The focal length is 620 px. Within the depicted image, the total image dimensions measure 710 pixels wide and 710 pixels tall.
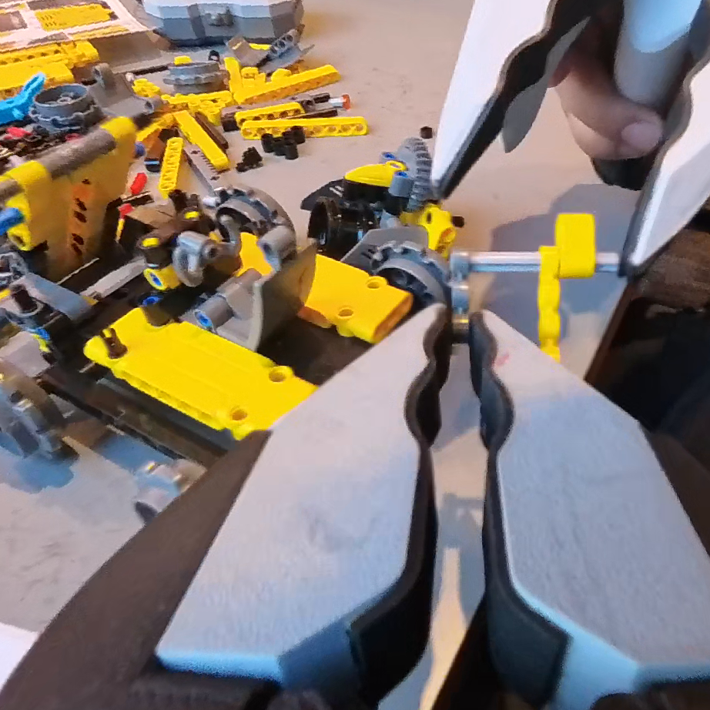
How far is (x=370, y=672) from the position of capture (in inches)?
2.78

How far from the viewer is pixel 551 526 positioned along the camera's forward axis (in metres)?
0.075

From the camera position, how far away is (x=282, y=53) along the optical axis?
0.450 metres

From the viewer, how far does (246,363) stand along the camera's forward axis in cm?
19.1

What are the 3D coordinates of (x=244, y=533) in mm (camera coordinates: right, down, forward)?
(-13, 23, 82)

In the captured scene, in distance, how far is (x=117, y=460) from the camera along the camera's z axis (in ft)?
0.730

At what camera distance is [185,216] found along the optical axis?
0.205m

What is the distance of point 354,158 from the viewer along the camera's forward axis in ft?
1.160

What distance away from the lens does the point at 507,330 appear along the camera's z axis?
11.8cm

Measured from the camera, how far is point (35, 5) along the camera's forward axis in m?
0.579

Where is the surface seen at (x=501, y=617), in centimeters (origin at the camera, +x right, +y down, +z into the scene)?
(1.8, 3.2, 7.1)
